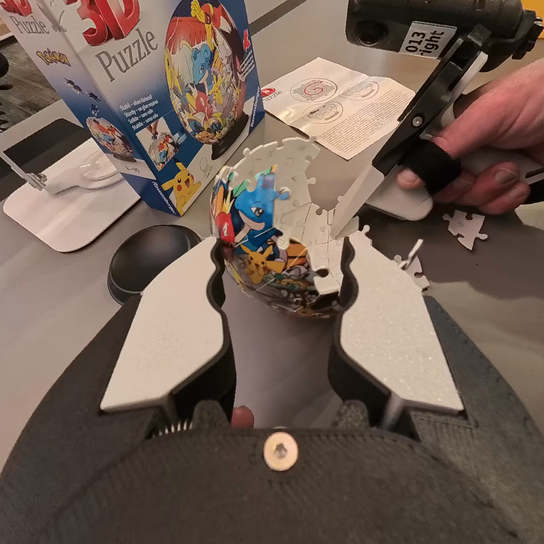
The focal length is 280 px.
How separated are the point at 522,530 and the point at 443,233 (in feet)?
0.74

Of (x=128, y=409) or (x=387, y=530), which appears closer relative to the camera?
(x=387, y=530)

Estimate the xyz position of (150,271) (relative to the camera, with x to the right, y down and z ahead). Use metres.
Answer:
(-0.105, -0.002, 0.244)

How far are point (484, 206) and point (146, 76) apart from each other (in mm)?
277

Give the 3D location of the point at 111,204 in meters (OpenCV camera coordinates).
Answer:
(-0.179, -0.077, 0.312)

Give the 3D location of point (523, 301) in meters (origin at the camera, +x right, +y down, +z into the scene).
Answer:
(0.179, 0.020, 0.189)

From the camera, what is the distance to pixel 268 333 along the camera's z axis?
211 mm

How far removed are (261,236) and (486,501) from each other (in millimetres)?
112

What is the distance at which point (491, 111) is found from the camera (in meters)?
0.16

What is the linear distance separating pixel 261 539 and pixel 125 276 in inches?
9.54

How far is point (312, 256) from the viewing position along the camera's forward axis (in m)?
0.21

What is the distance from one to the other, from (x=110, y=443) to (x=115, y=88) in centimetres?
22.2

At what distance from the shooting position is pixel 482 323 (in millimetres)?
188

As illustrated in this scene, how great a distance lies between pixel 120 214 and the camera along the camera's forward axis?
30.0 centimetres

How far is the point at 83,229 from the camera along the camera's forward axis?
0.30m

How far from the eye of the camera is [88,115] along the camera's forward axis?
0.682 feet

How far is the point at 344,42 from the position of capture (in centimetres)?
43.5

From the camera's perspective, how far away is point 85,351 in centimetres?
7.5
